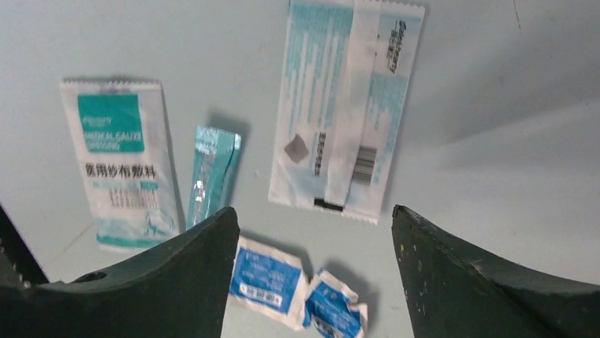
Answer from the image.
With 3 centimetres more along my pointing direction, would I still be short of the white packet at pixel [114, 109]? Answer yes or no.
yes
Is the small teal packet at pixel [216, 142] located on the left relative to the gripper in this image? Answer yes or no.
yes
What is the remaining forward travel for the fingers to reach the small teal packet at pixel [216, 142]? (in centimeters)
4.3 centimetres
Give me the side offset to the white packet at pixel [114, 109], measured from the fingertips. (in centimeters)
10.8 centimetres to the left
